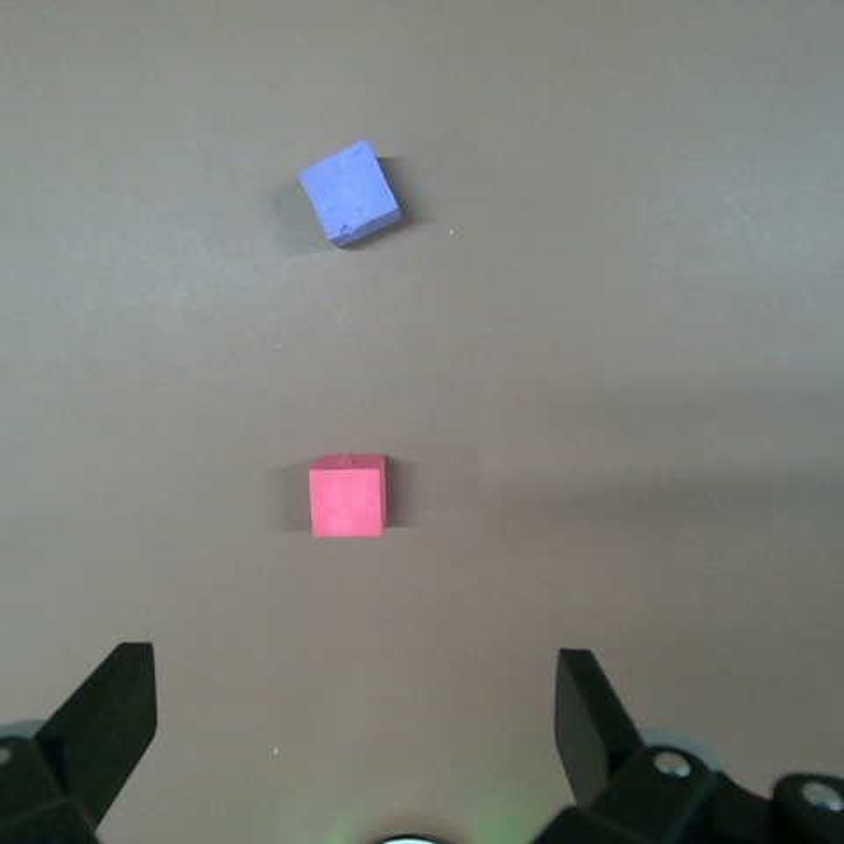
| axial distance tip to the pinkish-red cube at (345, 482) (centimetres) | 41.2 |
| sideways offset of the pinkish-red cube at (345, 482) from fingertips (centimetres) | left: 3.6 |
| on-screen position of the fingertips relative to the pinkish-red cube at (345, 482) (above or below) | below |
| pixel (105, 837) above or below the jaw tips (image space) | below |
